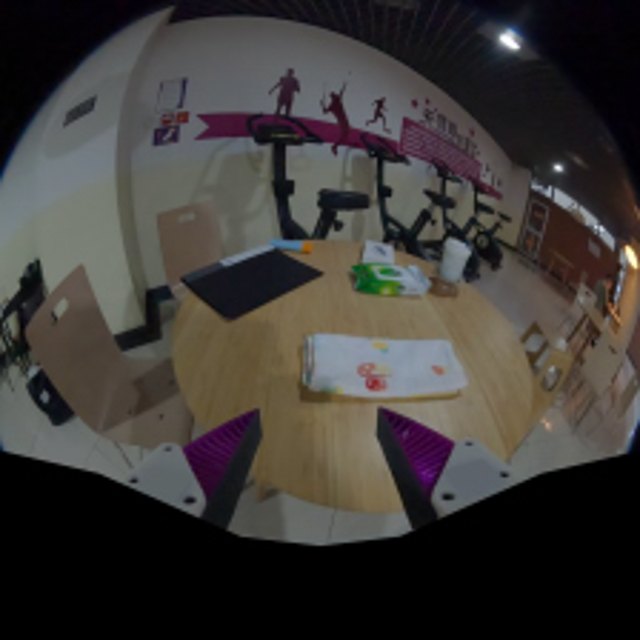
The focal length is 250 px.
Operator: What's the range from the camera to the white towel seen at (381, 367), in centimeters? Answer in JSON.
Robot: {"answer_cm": 41.8}
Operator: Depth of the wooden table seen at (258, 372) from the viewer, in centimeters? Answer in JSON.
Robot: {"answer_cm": 39.6}
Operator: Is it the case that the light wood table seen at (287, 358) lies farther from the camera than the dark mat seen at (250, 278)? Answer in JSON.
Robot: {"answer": false}
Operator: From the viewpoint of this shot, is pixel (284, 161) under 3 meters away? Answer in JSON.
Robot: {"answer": true}
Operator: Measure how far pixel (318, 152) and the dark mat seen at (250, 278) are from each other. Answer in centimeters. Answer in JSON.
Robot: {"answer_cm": 195.5}
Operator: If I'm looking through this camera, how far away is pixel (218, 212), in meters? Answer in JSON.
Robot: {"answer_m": 1.829}
